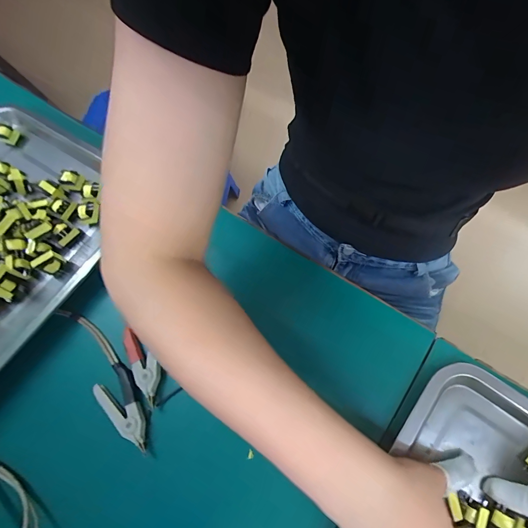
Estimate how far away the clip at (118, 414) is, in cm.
30.6
